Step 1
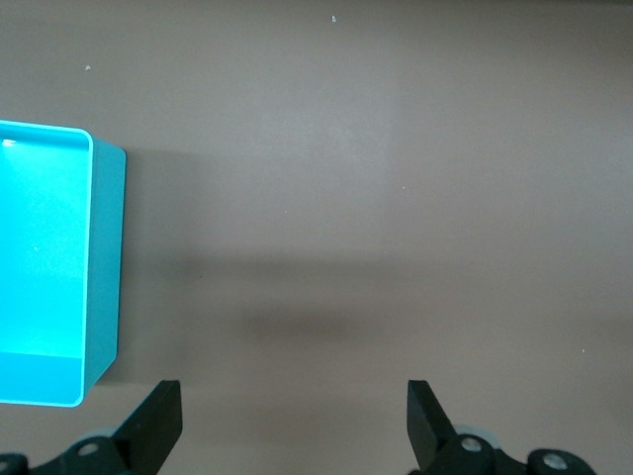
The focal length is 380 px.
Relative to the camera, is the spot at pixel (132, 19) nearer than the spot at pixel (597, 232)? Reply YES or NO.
YES
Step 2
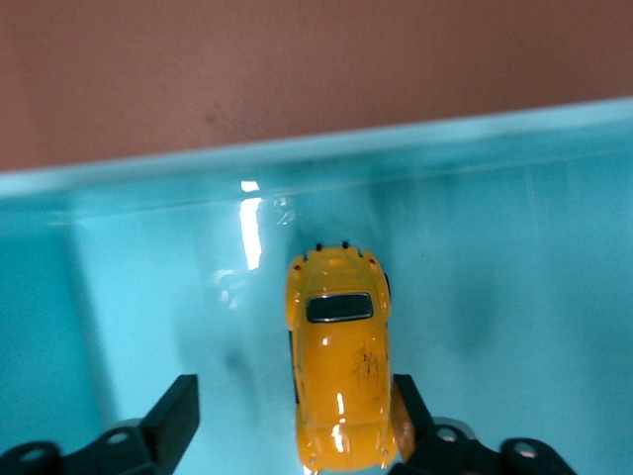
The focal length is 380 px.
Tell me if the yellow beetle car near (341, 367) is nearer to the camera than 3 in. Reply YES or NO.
NO
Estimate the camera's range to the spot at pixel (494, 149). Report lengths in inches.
approximately 6.4 in
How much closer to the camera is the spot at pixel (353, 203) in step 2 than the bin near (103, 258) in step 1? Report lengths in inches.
11.3 in
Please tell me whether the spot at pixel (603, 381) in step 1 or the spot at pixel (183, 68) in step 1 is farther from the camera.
the spot at pixel (603, 381) in step 1
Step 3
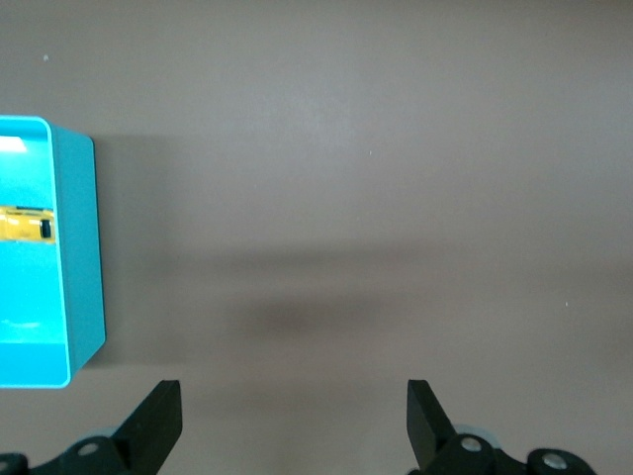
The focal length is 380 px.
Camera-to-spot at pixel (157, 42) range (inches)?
approximately 18.9 in
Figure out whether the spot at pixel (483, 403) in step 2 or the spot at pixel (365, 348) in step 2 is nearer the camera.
the spot at pixel (365, 348) in step 2
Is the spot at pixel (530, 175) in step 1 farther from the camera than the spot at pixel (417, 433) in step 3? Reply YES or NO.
YES
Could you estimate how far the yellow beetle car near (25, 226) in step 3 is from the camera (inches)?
approximately 18.7 in
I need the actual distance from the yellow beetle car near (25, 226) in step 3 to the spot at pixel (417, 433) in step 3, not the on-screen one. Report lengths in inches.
approximately 21.1 in
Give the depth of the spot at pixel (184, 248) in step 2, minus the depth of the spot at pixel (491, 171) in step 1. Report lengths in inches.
-13.5 in
